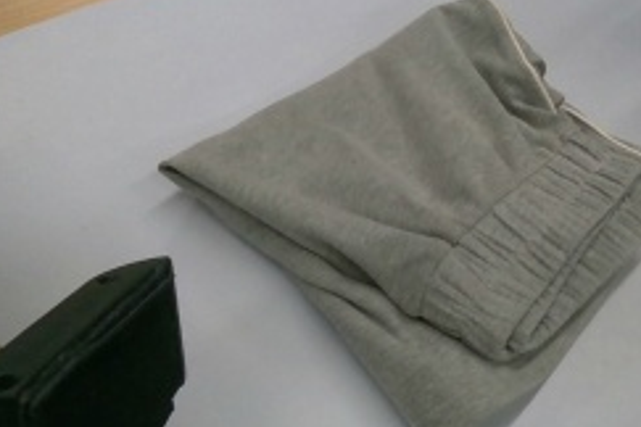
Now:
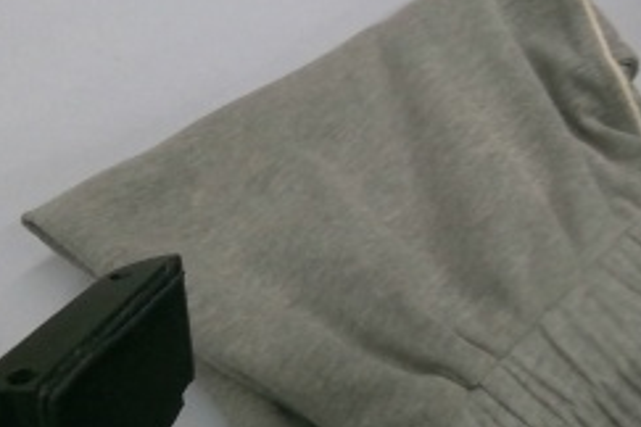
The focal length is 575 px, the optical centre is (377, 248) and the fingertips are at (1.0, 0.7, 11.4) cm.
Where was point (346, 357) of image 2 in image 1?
[377, 226]
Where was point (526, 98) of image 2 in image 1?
[474, 89]
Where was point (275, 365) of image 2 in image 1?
[335, 230]
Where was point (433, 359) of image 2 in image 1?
[428, 231]
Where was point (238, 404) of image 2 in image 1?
[309, 264]
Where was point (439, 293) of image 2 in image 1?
[428, 201]
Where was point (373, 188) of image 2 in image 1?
[379, 146]
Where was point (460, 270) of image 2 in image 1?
[440, 186]
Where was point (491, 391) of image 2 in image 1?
[465, 246]
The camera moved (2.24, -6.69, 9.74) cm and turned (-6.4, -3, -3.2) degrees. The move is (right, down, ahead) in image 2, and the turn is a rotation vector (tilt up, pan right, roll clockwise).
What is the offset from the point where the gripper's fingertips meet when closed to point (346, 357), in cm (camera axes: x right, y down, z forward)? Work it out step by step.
Match in image 1: (377, 226)
Lens distortion: small
Without the rotation = (377, 226) rotated by (6.4, 3, 3.2) degrees = (410, 162)
Shift in y = 162 − 357 = -195 px
Pixels from centre = 162 − 248 = -86 px
Depth = (focal length × move down − pixels from centre × move ahead) ÷ shift = (575 × (-6.69) − (-86) × 9.74) ÷ (-195) = (-3846.75 − (-837.64)) ÷ (-195) = -3009.11 ÷ (-195) = 15.4 cm
Right of the camera = (x − centre x) × depth ÷ focal length = (346 − 377) × 15.4 ÷ 575 = -0.8 cm
Down from the camera = (y − centre y) × depth ÷ focal length = (357 − 248) × 15.4 ÷ 575 = 2.9 cm
Offset = (right, down, depth) − fingertips = (-0.8, 2.9, 15.4) − (1.0, 0.7, 11.4) = (-1.8, 2.2, 4.0) cm
If I closed now, would that point be between the fingertips? no
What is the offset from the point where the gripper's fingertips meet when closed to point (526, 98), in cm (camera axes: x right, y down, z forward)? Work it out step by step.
Match in image 1: (474, 89)
Lens distortion: small
Without the rotation = (474, 89) rotated by (6.4, 3, 3.2) degrees = (521, 22)
Shift in y = 22 − 98 = -76 px
Pixels from centre = 22 − 248 = -226 px
Depth = (focal length × move down − pixels from centre × move ahead) ÷ shift = (575 × (-6.69) − (-226) × 9.74) ÷ (-76) = (-3846.75 − (-2201.24)) ÷ (-76) = -1645.51 ÷ (-76) = 21.7 cm
Right of the camera = (x − centre x) × depth ÷ focal length = (526 − 377) × 21.7 ÷ 575 = 5.6 cm
Down from the camera = (y − centre y) × depth ÷ focal length = (98 − 248) × 21.7 ÷ 575 = -5.7 cm
Offset = (right, down, depth) − fingertips = (5.6, -5.7, 21.7) − (1.0, 0.7, 11.4) = (4.6, -6.4, 10.3) cm
If I closed now, would that point be between the fingertips? no
